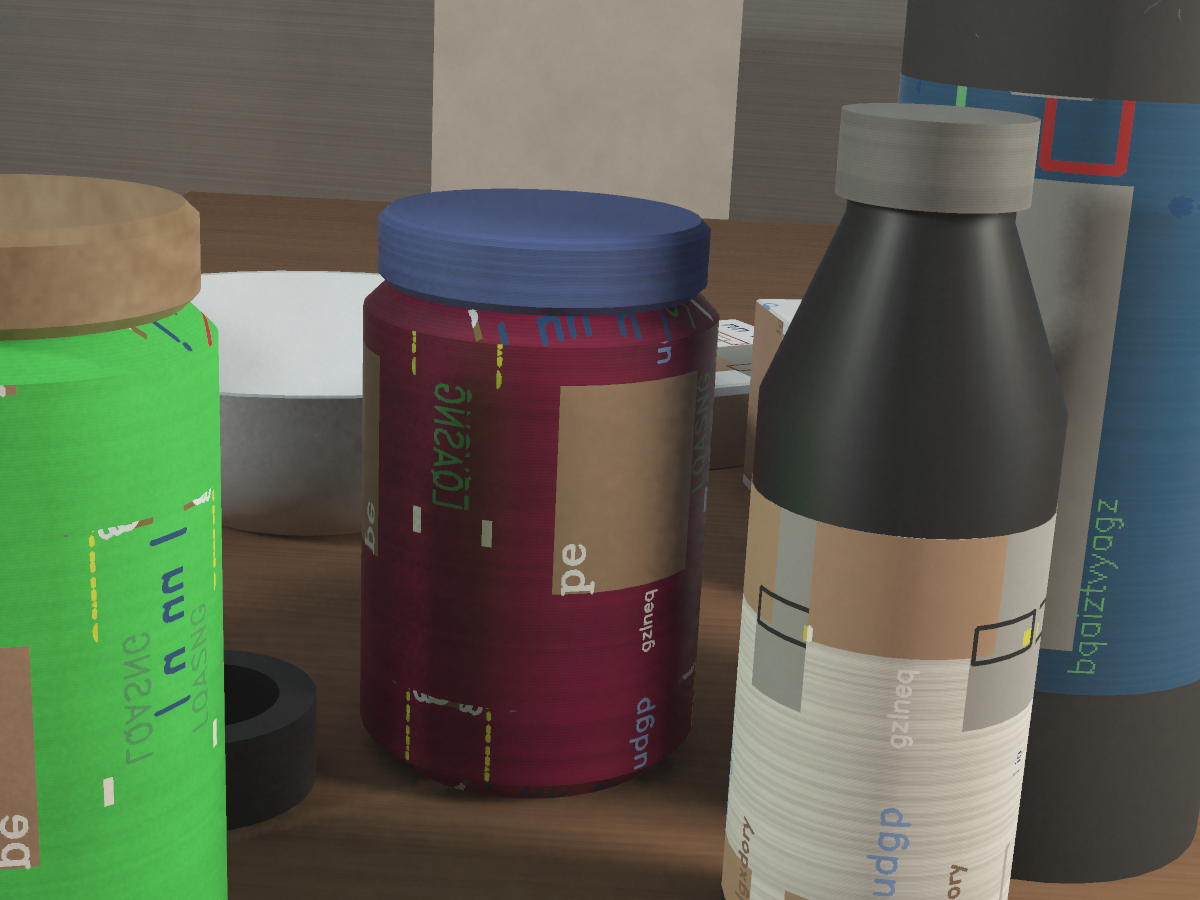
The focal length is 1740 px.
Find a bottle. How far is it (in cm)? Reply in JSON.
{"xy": [899, 530], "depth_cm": 25.9}
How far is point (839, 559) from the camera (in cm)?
26.4
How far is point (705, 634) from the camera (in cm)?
45.2
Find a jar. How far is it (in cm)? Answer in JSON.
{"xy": [534, 486], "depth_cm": 33.6}
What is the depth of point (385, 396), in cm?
34.7
